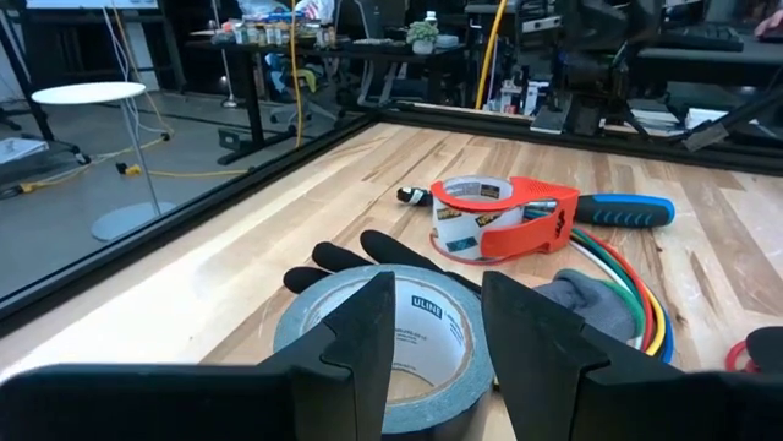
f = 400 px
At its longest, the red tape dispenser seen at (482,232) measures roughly 13.0 cm.
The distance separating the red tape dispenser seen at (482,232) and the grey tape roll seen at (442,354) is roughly 14.9 cm.
